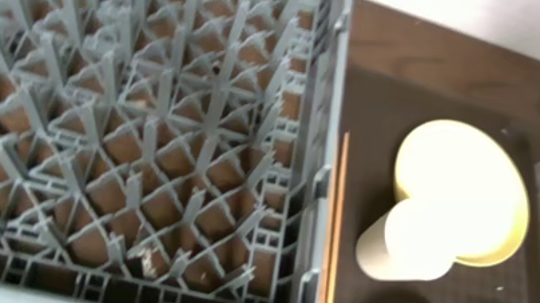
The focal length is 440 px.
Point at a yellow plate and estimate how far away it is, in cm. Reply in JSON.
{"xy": [455, 168], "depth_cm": 54.9}
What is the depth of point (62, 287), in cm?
38.0
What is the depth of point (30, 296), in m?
0.292
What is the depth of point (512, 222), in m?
0.536
